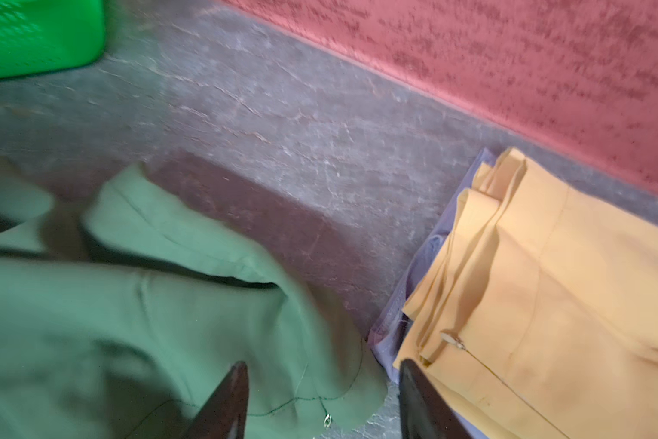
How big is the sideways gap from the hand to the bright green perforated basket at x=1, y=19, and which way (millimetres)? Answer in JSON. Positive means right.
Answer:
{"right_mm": -284}
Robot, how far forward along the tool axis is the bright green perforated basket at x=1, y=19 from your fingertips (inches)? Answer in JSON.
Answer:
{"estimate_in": 9.3}
